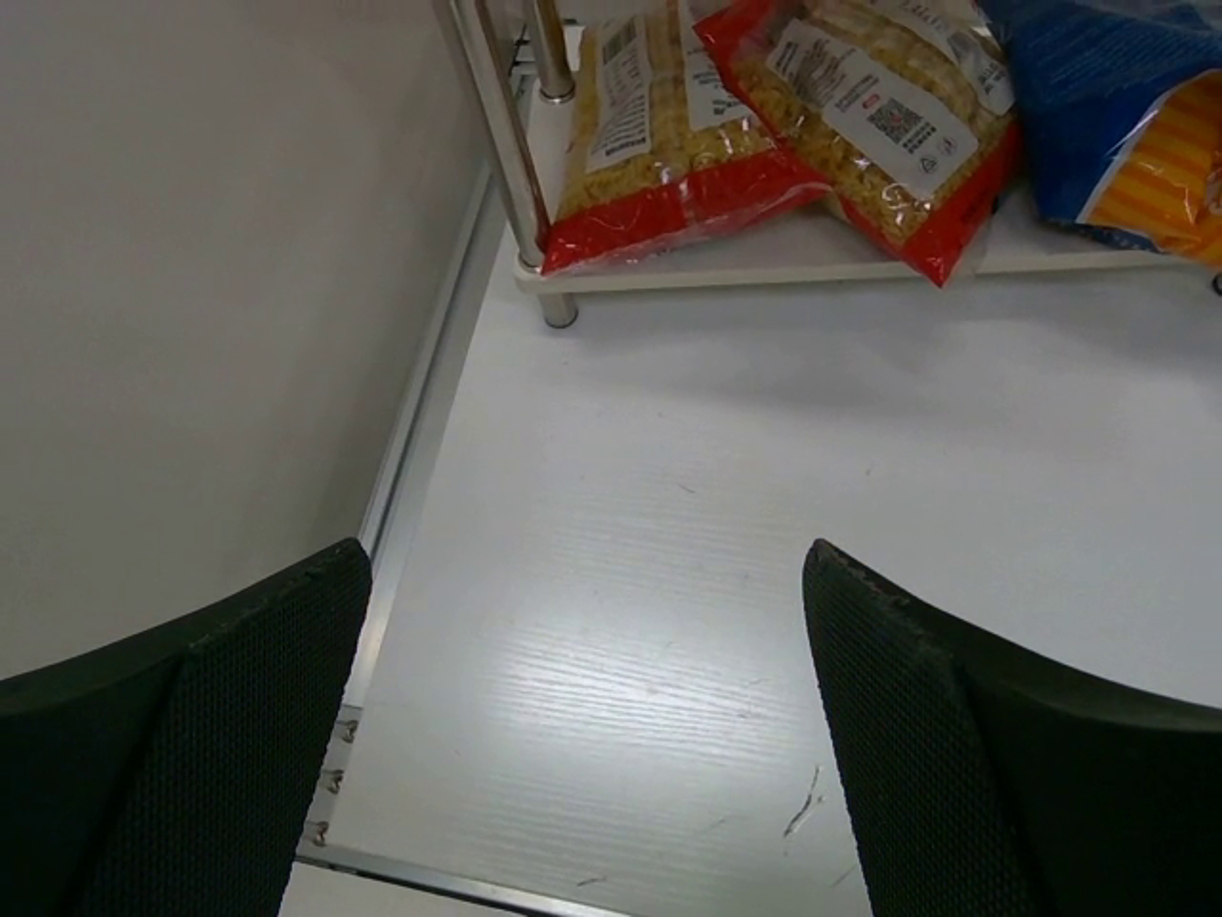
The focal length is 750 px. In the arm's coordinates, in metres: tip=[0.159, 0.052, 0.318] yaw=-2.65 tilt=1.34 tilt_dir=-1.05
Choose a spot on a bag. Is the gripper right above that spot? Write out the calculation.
Bag: pixel (888, 96)
Spot straight below the gripper: (668, 733)
Gap right in the picture ≈ 0.143 m
Gap up in the picture ≈ 0.326 m
Picture right, in the arm's axes = (cos(yaw), sin(yaw)) = (cos(-2.65), sin(-2.65)) = (-0.882, -0.472)
Picture up, in the arm's axes = (-sin(yaw), cos(yaw)) = (0.472, -0.882)
Move = gap right × picture right + gap up × picture up = 0.143 × (-0.882, -0.472) + 0.326 × (0.472, -0.882) = (0.028, -0.355) m
New position = tip + move = (0.159, 0.052) + (0.028, -0.355) = (0.187, -0.303) m
Distance to move = √(0.028² + (-0.355)²) = 0.356 m
Lined up (within 0.02 m)? 0.356 ≥ 0.02, so no
